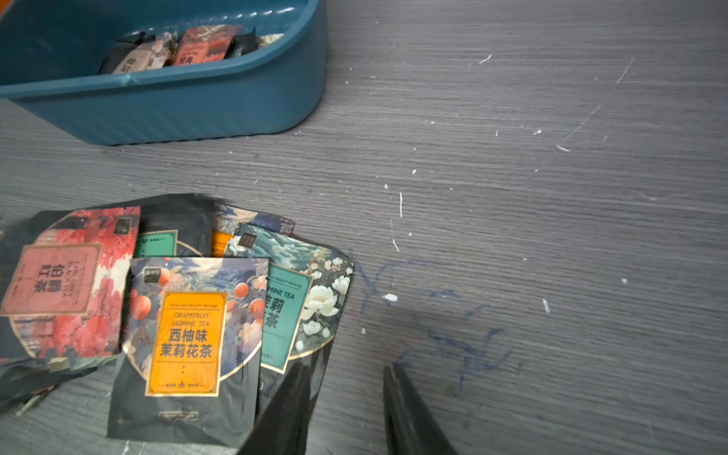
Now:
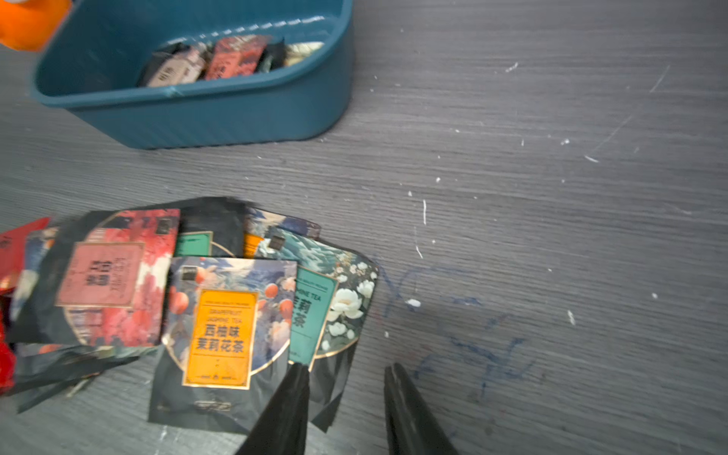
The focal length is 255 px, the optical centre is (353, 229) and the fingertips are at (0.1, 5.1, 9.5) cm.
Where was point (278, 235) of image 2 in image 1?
[249, 232]
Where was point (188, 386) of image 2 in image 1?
[151, 396]
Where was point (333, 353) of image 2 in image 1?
[308, 354]
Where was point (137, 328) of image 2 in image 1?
[94, 337]
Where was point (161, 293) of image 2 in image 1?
[120, 298]
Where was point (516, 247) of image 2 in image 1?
[491, 237]
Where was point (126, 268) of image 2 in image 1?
[81, 271]
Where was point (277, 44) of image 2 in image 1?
[248, 35]
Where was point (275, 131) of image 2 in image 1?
[246, 124]
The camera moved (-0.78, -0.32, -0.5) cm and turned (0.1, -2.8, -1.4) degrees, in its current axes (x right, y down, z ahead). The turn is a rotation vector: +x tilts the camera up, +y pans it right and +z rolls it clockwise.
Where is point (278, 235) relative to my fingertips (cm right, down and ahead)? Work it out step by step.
Same point in image 1: (249, 232)
Lens distortion: small
With the camera's turn undone = (249, 232) rotated by (-0.1, 2.8, 1.4) degrees = (263, 230)
Parallax in x = 263 - 278 = -15 px
Pixels from centre = 263 - 353 = -90 px
Depth = (focal length × move right - pixels from centre × move ahead) / parallax = (255 × (-0.78) - (-90) × (-0.5)) / (-15) = (-198.9 - 45) / (-15) = -243.9 / (-15) = 16.3 cm
Right of the camera = (x - centre x) × depth / focal length = (278 - 353) × 16.3 / 255 = -4.8 cm
Down from the camera = (y - centre y) × depth / focal length = (235 - 229) × 16.3 / 255 = 0.4 cm
From the fingertips = (right, down, depth) - fingertips = (-4.8, 0.4, 16.3) - (0.1, 5.1, 9.5) = (-4.9, -4.7, 6.8) cm
Would closing now pinch that exact spot? no
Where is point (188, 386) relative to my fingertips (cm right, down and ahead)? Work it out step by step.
Same point in image 1: (151, 396)
Lens distortion: small
With the camera's turn undone = (151, 396) rotated by (-0.1, 2.8, 1.4) degrees = (167, 386)
Parallax in x = 167 - 188 = -21 px
Pixels from centre = 167 - 353 = -186 px
Depth = (focal length × move right - pixels from centre × move ahead) / parallax = (255 × (-0.78) - (-186) × (-0.5)) / (-21) = (-198.9 - 93) / (-21) = -291.9 / (-21) = 13.9 cm
Right of the camera ≈ -9.0 cm
Down from the camera ≈ 8.0 cm
From the fingertips = (right, down, depth) - fingertips = (-9.0, 8.0, 13.9) - (0.1, 5.1, 9.5) = (-9.1, 2.9, 4.4) cm
Would closing now pinch that exact spot? no
